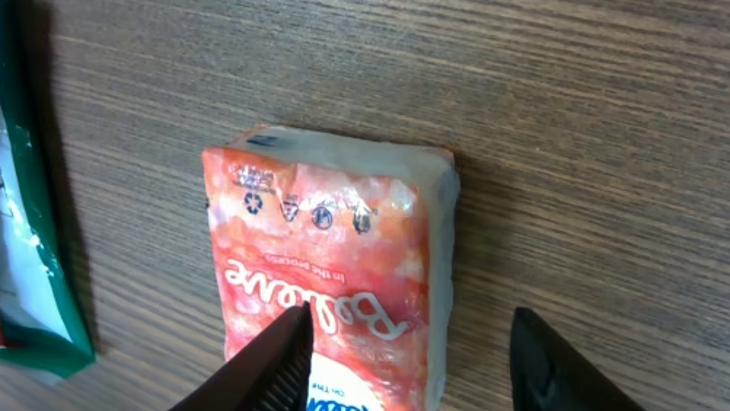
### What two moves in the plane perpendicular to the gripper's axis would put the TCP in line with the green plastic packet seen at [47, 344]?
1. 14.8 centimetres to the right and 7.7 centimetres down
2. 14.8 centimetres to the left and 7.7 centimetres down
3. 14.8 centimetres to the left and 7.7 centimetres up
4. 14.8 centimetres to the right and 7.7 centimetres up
2. 14.8 centimetres to the left and 7.7 centimetres down

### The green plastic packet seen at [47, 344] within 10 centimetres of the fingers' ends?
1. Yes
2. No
2. No

